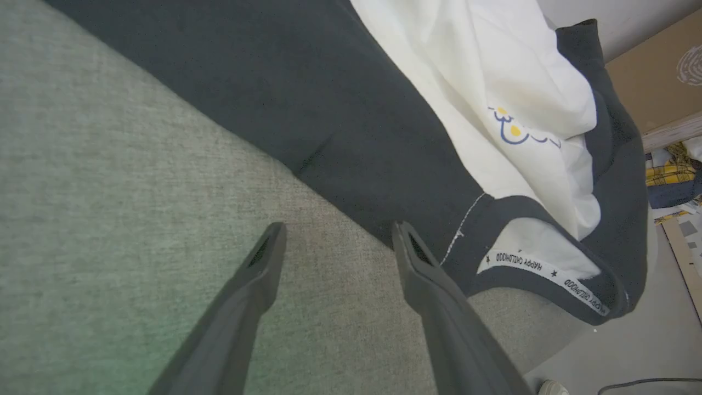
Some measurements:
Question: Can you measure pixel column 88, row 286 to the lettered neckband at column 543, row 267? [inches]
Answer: Approximately 9 inches

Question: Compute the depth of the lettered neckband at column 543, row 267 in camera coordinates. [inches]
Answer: Approximately 7 inches

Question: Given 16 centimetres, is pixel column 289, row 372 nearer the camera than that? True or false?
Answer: True

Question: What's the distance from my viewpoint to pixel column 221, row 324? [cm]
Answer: Approximately 6 centimetres

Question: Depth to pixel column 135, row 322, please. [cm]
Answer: Approximately 9 centimetres

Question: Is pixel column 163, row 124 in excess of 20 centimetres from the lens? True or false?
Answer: False

